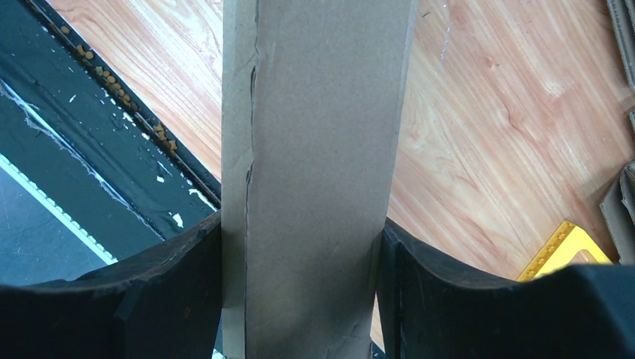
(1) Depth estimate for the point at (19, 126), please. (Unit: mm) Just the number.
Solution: 294
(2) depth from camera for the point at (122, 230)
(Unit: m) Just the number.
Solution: 0.320
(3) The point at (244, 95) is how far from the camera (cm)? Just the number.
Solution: 10.2
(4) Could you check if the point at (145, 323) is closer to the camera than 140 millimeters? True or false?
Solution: True.
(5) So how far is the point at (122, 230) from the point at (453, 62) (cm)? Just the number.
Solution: 35.4
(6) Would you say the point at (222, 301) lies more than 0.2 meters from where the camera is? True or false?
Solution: False.
